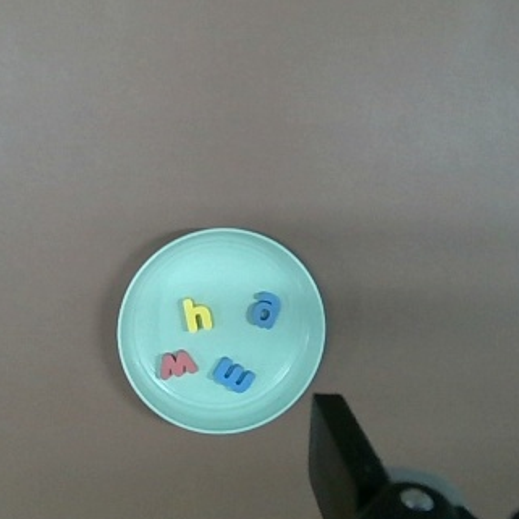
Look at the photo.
Prompt: the green plate at x=214, y=269 how wide
A rough figure will do. Answer in a sentence.
Response: The breadth of the green plate at x=214, y=269 is about 20 centimetres.

Prompt: Estimate the camera's range to the green plate at x=214, y=269. A rough figure will do. Answer in a sentence.
Response: Relative to the camera, the green plate at x=214, y=269 sits at a depth of 61 centimetres.

